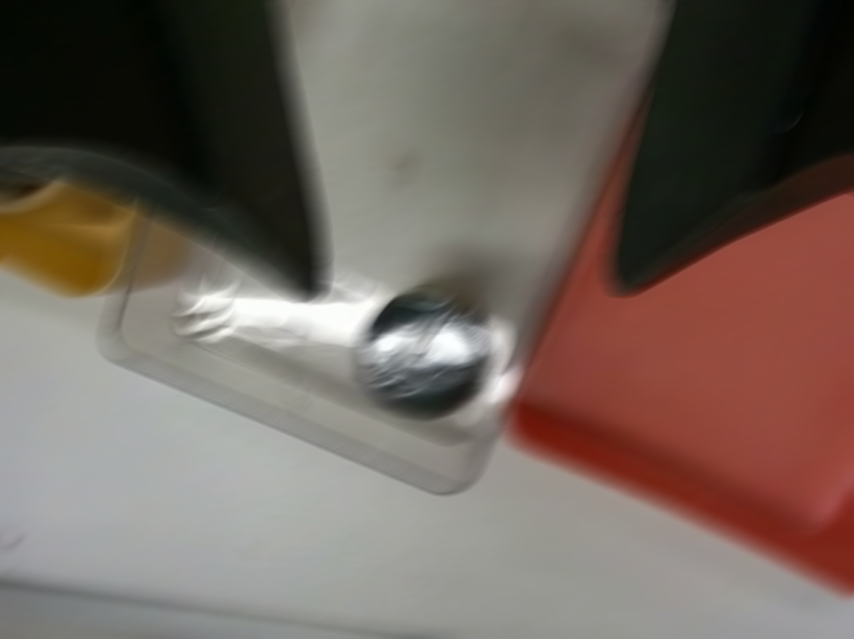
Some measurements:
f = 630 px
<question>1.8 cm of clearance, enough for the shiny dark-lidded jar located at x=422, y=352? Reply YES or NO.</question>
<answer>NO</answer>
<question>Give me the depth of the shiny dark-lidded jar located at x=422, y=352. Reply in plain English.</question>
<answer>From the viewpoint of this photo, the shiny dark-lidded jar located at x=422, y=352 is 18.8 cm away.</answer>
